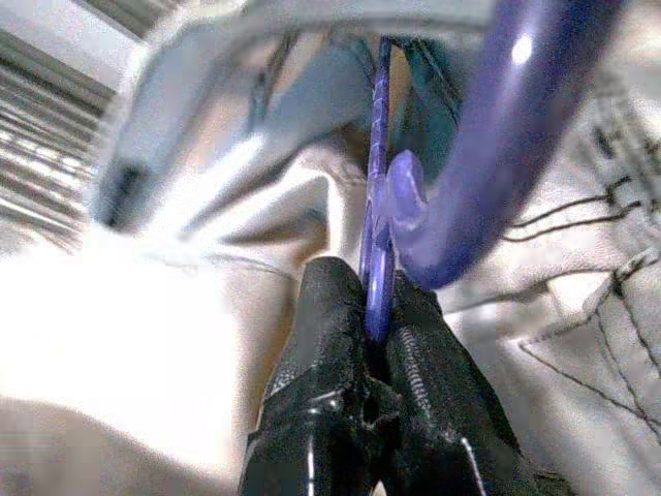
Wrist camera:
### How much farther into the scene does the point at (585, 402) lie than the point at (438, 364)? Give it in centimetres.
4.2

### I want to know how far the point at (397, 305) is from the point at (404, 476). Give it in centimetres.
2.8

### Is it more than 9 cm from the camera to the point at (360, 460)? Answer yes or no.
no

